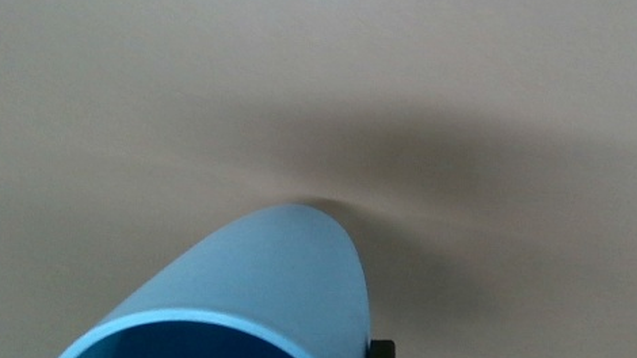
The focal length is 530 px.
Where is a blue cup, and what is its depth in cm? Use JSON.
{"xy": [254, 319], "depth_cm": 11.0}
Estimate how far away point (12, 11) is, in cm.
21.9
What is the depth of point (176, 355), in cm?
16.5
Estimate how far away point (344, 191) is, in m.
0.253
